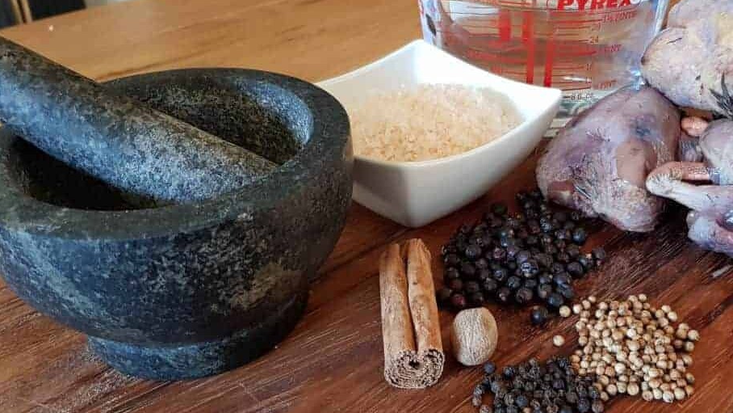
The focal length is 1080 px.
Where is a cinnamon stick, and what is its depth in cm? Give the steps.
Location: (409, 317)
Edges: (405, 243), (415, 386)
Size in pixels = √((415 - 405)² + (386 - 243)²) = 143 px
Actual size ≈ 6.7 cm
Distance = focal length · actual size / size in pixels = 1080 · 6.7 / 143 = 50.6 cm
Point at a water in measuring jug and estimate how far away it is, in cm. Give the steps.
Location: (546, 18)
Edges: (420, 3), (656, 31)
Size in pixels = √((656 - 420)² + (31 - 3)²) = 238 px
Actual size ≈ 14.4 cm
Distance = focal length · actual size / size in pixels = 1080 · 14.4 / 238 = 65.3 cm
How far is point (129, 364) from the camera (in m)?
0.488
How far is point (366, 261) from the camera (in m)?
0.561
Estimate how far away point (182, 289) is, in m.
0.447
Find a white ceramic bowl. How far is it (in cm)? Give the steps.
Location: (449, 172)
Edges: (354, 164), (559, 99)
Size in pixels = √((559 - 354)² + (164 - 99)²) = 215 px
Actual size ≈ 11.5 cm
Distance = focal length · actual size / size in pixels = 1080 · 11.5 / 215 = 57.8 cm
